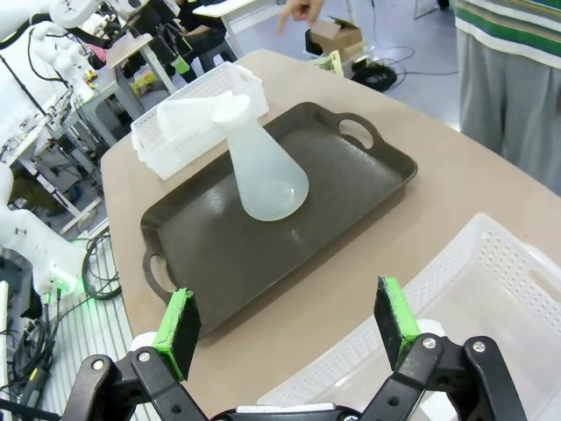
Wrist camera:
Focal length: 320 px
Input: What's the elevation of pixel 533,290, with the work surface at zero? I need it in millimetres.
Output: 35
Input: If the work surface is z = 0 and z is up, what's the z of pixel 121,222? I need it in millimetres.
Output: 0
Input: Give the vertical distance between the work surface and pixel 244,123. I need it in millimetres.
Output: 163
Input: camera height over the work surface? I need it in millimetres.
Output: 346
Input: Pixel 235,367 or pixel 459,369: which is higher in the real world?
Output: pixel 459,369
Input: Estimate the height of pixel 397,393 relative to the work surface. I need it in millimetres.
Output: 259
